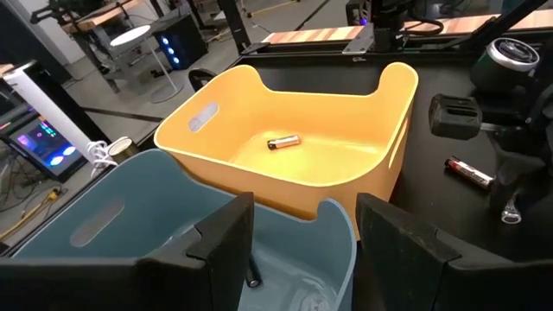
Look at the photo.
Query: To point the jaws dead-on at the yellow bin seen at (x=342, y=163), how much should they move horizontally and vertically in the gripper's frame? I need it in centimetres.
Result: right 7.4 centimeters, down 7.9 centimeters
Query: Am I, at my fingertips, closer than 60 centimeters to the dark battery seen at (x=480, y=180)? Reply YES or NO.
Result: YES
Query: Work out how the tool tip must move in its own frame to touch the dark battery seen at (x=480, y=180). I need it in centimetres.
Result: right 20.3 centimeters, down 6.6 centimeters, forward 17.2 centimeters
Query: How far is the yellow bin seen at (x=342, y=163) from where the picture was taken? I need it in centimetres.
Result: approximately 37.3 centimeters
